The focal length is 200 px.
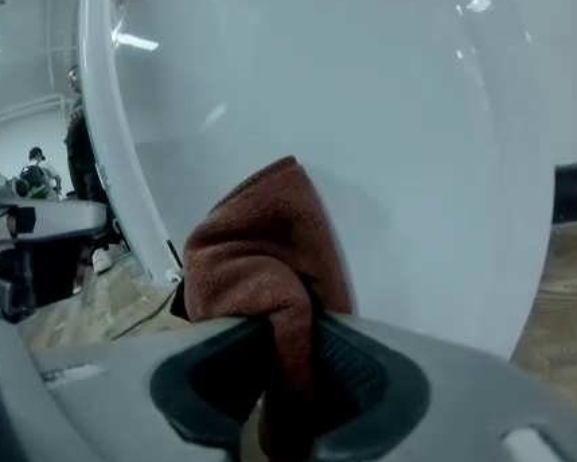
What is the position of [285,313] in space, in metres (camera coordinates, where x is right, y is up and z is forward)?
(-0.001, -0.041, 0.098)

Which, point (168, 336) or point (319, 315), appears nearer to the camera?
point (168, 336)

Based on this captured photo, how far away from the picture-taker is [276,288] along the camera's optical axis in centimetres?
9.9

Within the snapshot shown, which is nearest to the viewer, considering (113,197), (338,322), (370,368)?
(370,368)

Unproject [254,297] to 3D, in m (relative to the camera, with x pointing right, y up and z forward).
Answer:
(-0.017, -0.033, 0.099)

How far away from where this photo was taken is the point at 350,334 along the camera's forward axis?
0.266ft

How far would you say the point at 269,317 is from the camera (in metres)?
0.099

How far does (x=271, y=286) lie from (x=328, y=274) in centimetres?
3.4

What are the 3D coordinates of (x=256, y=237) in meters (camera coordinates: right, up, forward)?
(-0.017, -0.004, 0.109)

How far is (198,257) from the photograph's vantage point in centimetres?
10.6

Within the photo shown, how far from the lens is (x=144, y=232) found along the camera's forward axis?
53.8 cm

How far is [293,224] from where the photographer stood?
4.31 inches

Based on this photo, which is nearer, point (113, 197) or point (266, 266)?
point (266, 266)

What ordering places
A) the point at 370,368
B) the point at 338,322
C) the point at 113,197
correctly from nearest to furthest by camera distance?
the point at 370,368
the point at 338,322
the point at 113,197

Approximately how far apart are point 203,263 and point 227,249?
0.050 feet

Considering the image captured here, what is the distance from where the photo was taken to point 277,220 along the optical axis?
0.356ft

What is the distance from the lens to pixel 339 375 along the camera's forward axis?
80mm

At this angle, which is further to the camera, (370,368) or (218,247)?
(218,247)

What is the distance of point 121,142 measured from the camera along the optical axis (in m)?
0.450

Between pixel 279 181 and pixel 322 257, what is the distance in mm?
49

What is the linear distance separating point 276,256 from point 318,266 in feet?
0.078

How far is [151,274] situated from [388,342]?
699 mm
